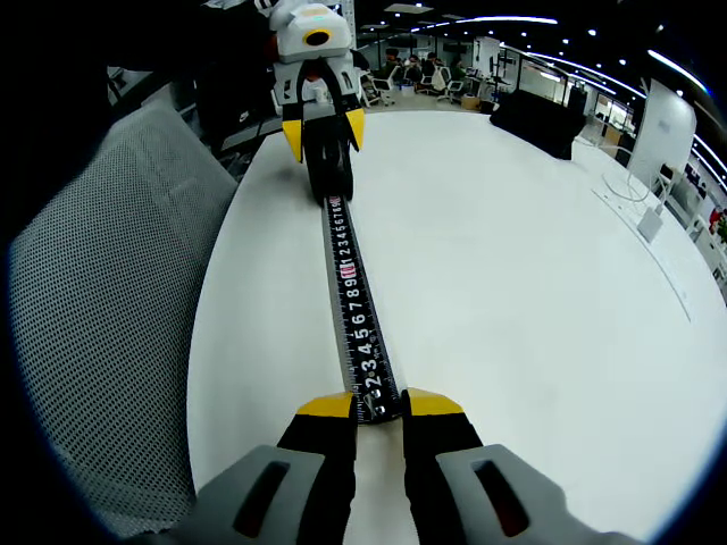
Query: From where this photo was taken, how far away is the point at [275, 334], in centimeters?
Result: Close to 15.3 cm.
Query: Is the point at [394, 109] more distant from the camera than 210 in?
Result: no
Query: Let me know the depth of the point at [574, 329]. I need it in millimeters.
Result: I'd estimate 136 mm.
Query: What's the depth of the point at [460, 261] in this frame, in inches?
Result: 7.3 in, roughly.
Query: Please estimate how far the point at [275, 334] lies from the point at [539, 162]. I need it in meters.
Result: 0.476 m
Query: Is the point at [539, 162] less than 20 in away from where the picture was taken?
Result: yes
